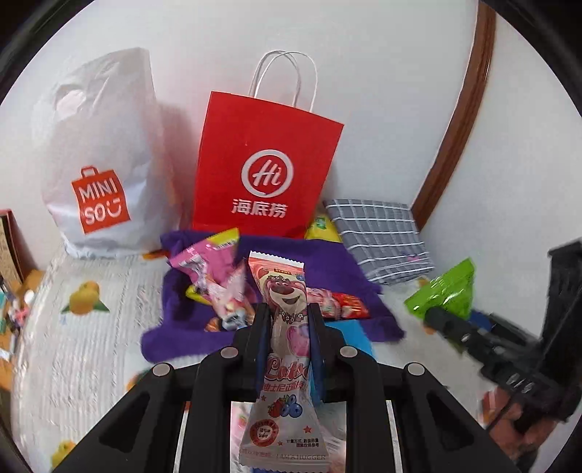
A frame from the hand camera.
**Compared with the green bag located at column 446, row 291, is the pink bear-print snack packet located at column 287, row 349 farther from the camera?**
No

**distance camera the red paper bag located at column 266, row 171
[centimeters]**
Around 34.2 cm

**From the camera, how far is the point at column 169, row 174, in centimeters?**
Around 31.5 cm

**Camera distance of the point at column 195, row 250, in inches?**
Around 10.9 in

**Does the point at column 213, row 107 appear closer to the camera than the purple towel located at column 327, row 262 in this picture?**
Yes

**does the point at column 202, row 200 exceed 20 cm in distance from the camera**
Yes

